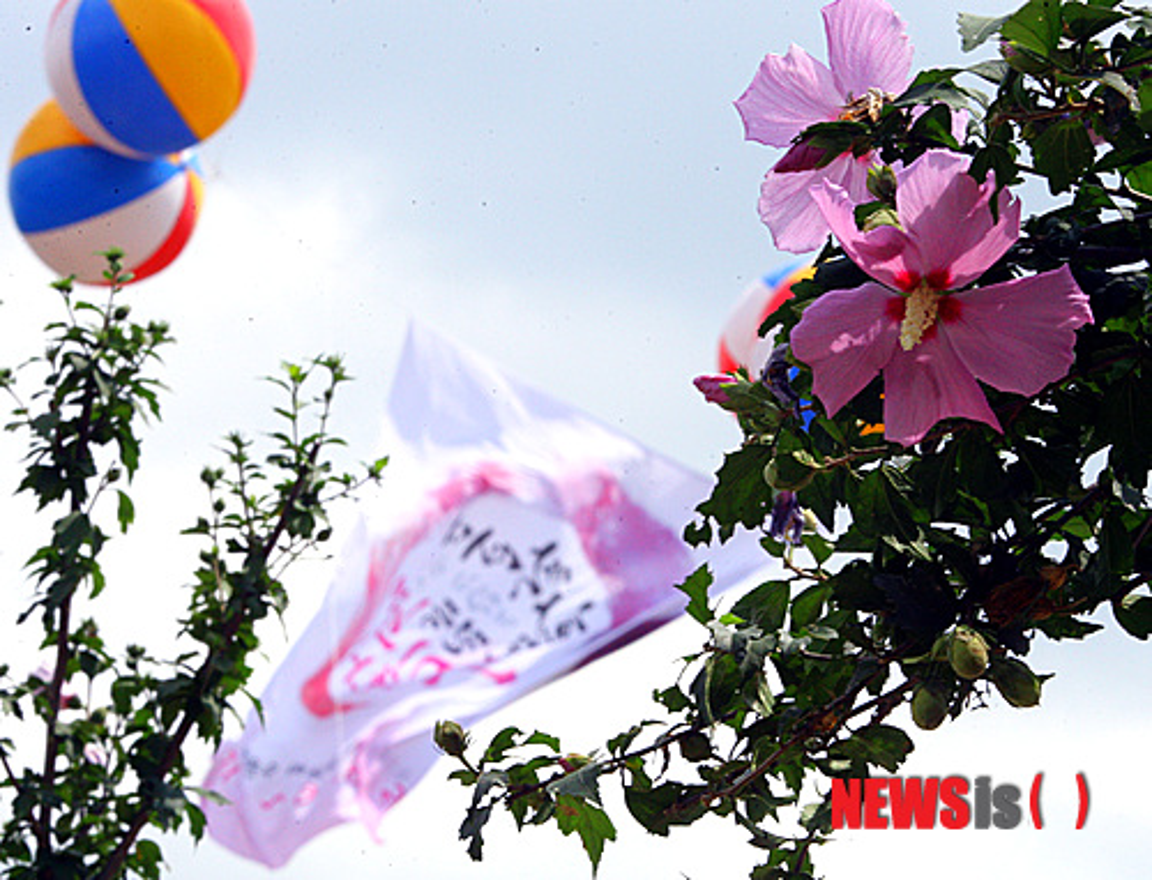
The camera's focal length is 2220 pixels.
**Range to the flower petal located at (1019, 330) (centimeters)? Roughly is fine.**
72 centimeters

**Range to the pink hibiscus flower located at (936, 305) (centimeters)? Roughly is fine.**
73 centimeters

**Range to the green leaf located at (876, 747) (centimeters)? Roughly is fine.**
87 centimeters

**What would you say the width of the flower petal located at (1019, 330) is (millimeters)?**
36 millimeters

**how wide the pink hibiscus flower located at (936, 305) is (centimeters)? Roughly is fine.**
9 centimeters

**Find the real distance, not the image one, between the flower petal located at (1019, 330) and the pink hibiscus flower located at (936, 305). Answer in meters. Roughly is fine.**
0.03 meters

